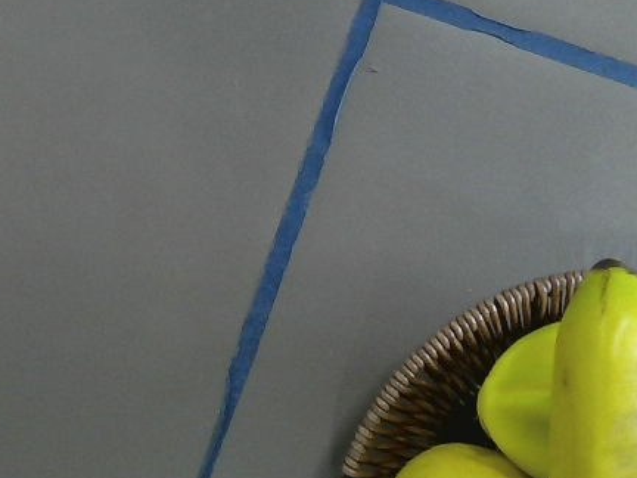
<question>For this image, determine the depth of the point at <105, 31>. Report lengths in inches.</question>
<answer>12.7 in</answer>
<question>What is the Euclidean distance between the point at <288, 180> and the point at <538, 373>? Report lengths in inches.</question>
<answer>5.5 in</answer>
<question>Compute the depth of the point at <210, 213> in camera coordinates. Report lengths in inches.</question>
<answer>12.5 in</answer>
<question>Next: the point at <241, 413> or the point at <538, 373>, which is closer to the camera?</question>
<answer>the point at <538, 373></answer>
